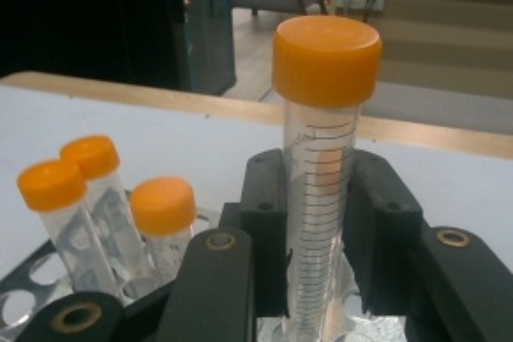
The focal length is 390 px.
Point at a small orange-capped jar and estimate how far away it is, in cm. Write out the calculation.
Pixel: (164, 207)
Endpoints: (145, 237), (194, 215)
Span in the image = √((194 − 145)² + (237 − 215)²) = 54 px
Physical span ≈ 1.7 cm
Distance from the camera = focal length × physical span ÷ span in the image = 390 × 1.7 ÷ 54 = 12.3 cm
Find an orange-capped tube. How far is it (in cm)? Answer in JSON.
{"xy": [330, 76], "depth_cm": 6.4}
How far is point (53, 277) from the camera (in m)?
0.17
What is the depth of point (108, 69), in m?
1.43
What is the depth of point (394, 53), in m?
1.47
